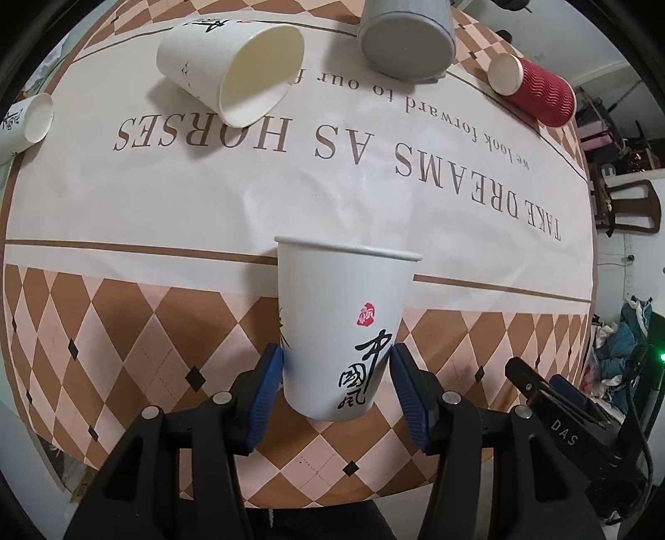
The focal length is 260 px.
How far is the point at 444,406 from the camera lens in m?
0.07

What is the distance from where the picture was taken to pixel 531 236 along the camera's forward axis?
0.21 meters

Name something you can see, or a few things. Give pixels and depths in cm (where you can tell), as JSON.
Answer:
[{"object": "red ribbed cup", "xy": [535, 92]}, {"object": "grey mug", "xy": [407, 37]}, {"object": "white paper cup", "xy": [340, 323], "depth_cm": 9.8}, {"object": "tablecloth", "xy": [124, 315], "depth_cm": 12.8}]

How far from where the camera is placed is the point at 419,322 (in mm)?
180

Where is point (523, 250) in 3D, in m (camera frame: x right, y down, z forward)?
(0.194, -0.032, 0.209)

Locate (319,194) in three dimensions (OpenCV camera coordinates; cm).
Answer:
(-0.9, -5.6, 15.7)

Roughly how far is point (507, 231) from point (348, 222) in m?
0.16

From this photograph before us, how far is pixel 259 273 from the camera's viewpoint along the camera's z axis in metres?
0.15

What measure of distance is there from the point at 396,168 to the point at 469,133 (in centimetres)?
10.3

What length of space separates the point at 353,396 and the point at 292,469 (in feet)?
0.39

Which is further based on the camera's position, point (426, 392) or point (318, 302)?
point (318, 302)

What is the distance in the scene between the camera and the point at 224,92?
3.97 inches

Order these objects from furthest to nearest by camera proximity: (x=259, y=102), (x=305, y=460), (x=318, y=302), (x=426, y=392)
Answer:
1. (x=305, y=460)
2. (x=259, y=102)
3. (x=318, y=302)
4. (x=426, y=392)

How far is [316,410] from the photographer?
0.11m

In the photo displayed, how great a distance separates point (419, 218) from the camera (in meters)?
0.17

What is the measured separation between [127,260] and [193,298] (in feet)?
0.19

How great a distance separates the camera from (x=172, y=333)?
5.45 inches

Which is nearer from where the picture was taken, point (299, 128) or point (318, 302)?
point (318, 302)
